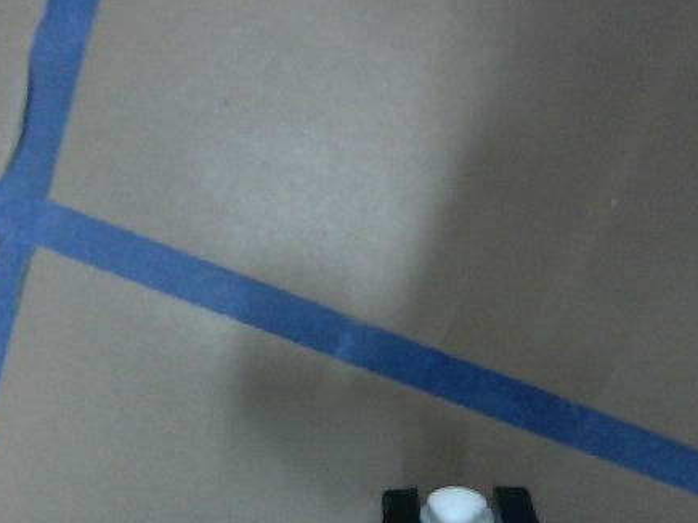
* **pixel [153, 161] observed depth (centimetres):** 15.1
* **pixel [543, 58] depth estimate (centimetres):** 13.9
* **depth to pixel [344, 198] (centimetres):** 14.9
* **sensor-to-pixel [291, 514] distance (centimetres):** 16.8
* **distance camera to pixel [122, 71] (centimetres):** 14.7
